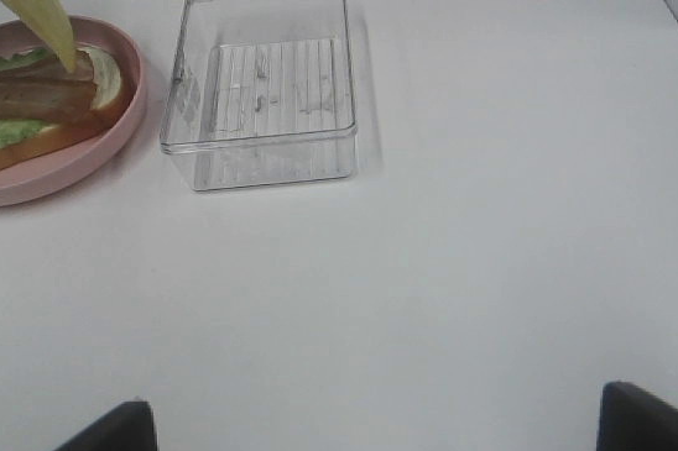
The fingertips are 21.1 cm off the table.
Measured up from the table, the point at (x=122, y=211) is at 0.0 cm.
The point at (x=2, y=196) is 2.0 cm above the table.
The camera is 32.8 cm above the table.
